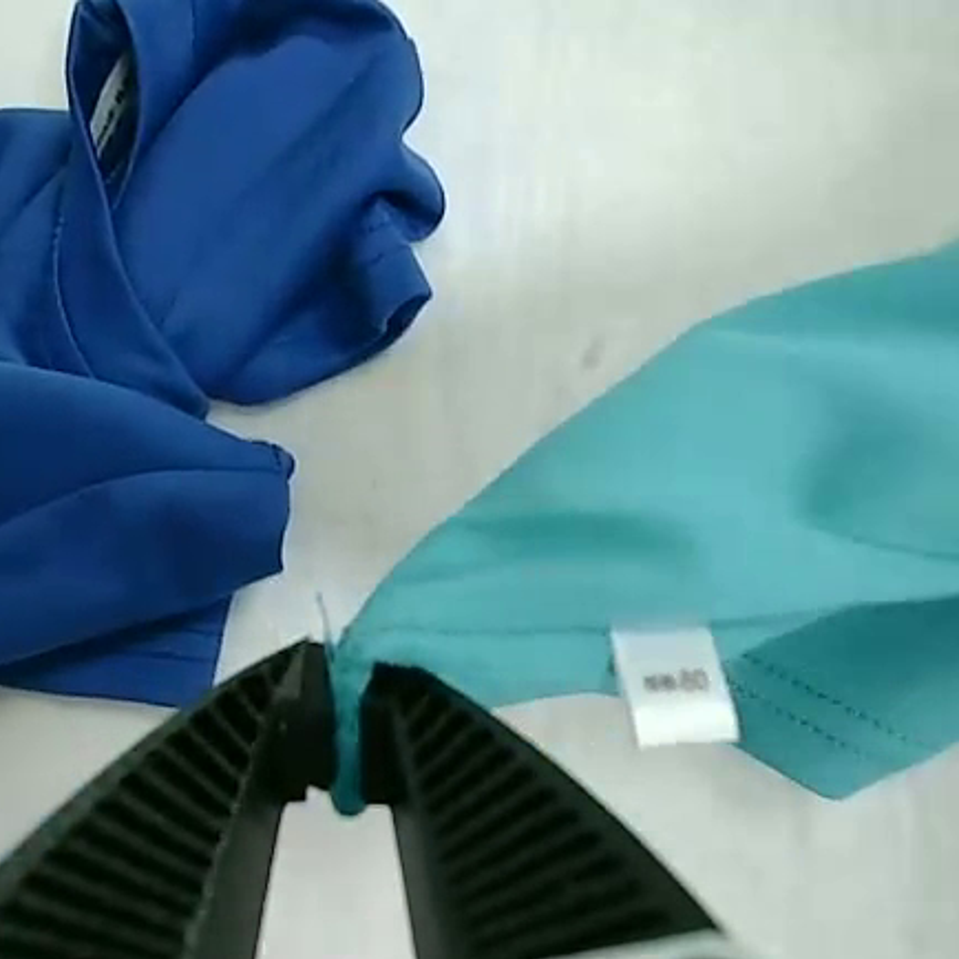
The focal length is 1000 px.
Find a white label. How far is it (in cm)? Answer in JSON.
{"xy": [116, 93], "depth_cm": 21.4}
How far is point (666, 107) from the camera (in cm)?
22.8
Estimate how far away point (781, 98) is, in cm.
22.3
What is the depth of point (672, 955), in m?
0.078
